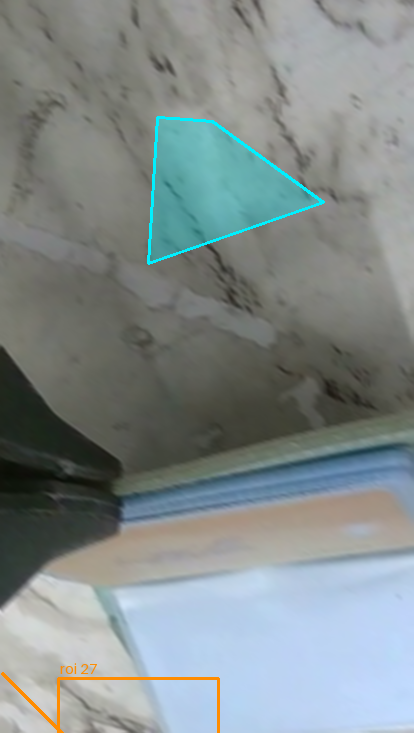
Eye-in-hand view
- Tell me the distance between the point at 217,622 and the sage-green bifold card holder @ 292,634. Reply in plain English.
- My estimate is 1.8 centimetres.
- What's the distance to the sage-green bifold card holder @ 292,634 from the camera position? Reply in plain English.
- About 18.7 centimetres from the camera.
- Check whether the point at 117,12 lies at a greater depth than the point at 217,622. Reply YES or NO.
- NO
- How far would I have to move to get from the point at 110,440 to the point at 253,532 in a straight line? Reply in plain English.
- 5.8 centimetres or so.
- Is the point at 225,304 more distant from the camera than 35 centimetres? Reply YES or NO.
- NO
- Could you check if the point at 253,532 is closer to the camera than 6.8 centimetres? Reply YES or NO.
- NO
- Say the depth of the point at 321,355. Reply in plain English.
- About 18.0 centimetres.
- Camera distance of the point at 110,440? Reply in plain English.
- Around 20.1 centimetres.
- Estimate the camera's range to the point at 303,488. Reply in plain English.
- Around 13.8 centimetres.
